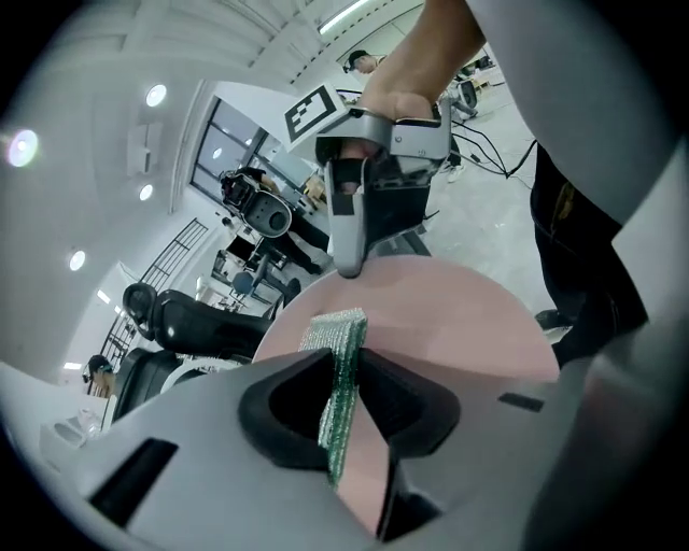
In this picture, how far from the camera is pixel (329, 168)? 0.123 m
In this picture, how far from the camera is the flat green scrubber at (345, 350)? 0.098 m
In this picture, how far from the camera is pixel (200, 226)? 4.418 m
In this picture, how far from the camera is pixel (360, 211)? 0.130 m
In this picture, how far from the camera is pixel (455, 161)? 1.400 m
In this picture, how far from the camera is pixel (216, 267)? 4.405 m
